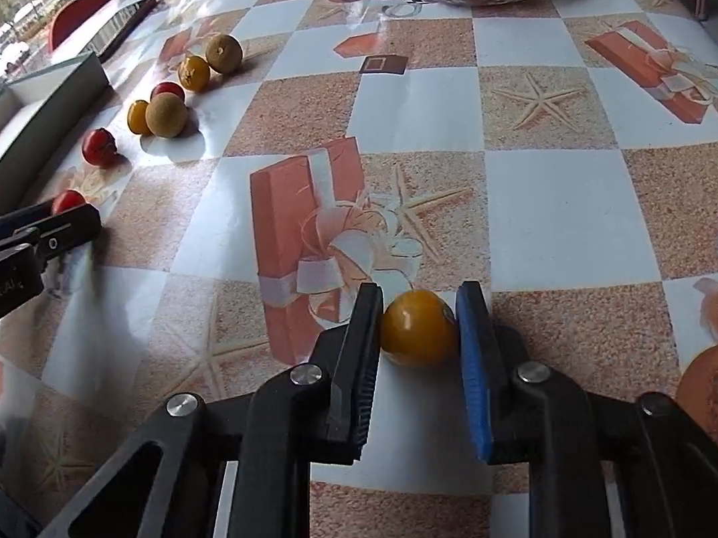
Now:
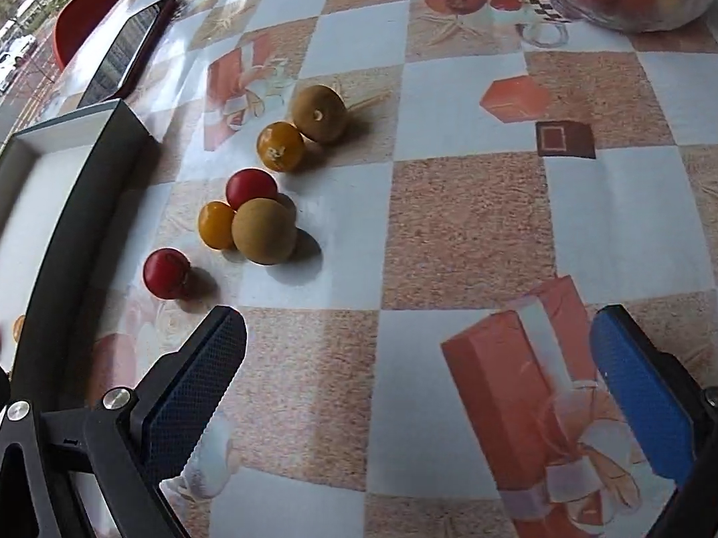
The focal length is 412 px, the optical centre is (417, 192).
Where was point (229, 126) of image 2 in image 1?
[168, 71]
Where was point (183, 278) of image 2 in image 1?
[106, 144]
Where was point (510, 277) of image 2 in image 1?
[310, 137]
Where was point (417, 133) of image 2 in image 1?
[284, 65]
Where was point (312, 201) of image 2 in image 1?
[204, 105]
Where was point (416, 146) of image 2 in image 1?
[280, 72]
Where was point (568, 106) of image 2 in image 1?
[396, 47]
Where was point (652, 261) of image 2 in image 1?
[425, 130]
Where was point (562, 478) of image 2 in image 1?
[310, 272]
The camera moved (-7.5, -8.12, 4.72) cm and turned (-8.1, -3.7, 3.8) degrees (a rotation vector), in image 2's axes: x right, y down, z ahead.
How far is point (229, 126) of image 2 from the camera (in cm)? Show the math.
Match in image 1: (168, 71)
Lens distortion: too large to triangulate
Depth by eye: about 21.8 cm
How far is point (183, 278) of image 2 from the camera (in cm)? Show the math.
Match in image 1: (106, 144)
Lens distortion: too large to triangulate
Depth by eye: about 15.6 cm
